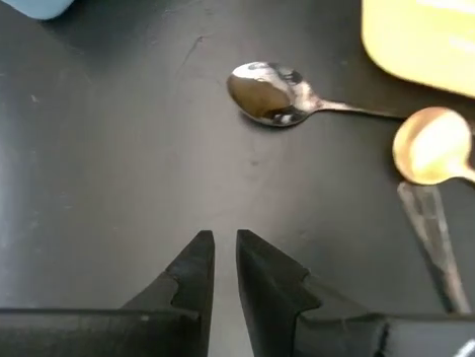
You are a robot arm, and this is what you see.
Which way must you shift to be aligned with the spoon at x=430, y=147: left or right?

right

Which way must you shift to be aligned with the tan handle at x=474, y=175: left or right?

right

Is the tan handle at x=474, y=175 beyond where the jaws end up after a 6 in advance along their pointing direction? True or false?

False

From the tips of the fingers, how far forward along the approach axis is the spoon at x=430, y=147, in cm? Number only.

6.9

